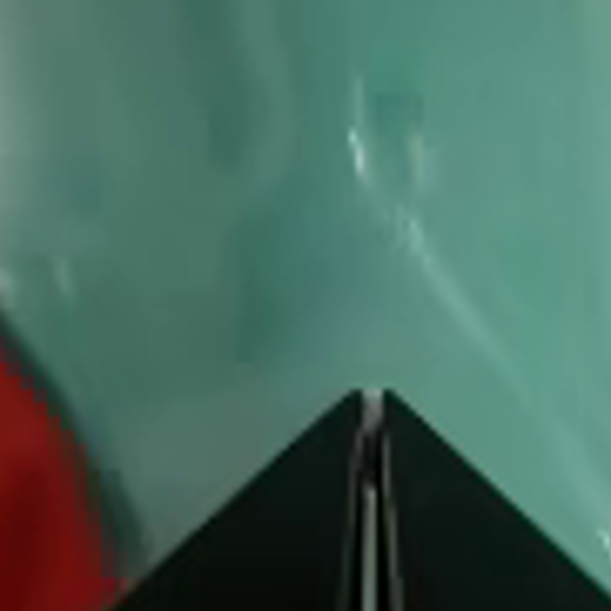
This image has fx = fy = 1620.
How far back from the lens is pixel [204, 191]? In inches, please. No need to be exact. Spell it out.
fourteen inches
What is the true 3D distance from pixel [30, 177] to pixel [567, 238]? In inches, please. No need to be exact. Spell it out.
five inches
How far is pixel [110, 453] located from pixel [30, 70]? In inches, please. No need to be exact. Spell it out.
four inches
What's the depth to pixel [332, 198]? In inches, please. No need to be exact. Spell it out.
fourteen inches
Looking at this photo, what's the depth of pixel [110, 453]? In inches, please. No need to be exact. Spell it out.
fifteen inches
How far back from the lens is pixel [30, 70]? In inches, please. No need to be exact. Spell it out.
thirteen inches
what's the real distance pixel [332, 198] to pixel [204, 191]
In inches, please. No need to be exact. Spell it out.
one inch
